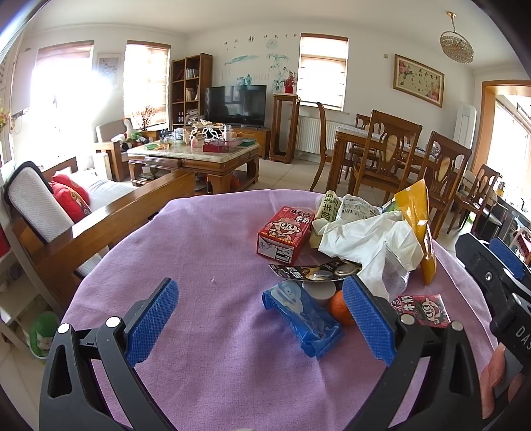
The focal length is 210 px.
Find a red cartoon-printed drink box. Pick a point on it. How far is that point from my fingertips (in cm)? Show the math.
Where the fingertips would meet: pixel (260, 275), depth ≈ 13.1 cm
Red cartoon-printed drink box: pixel (281, 240), depth ≈ 23.4 cm
Forward = object depth - fingertip depth = 23.4 - 13.1 = 10.3 cm
Right of the fingertips ≈ 2.4 cm
Down from the fingertips ≈ -1.4 cm
Distance = √(forward² + right² + down²) = √(10.3² + 2.4² + (-1.4)²) = 10.7 cm
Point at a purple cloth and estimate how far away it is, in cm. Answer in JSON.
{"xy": [225, 364], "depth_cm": 14.0}
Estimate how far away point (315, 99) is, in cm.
298.2
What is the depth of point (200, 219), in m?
0.311
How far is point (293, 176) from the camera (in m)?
2.659
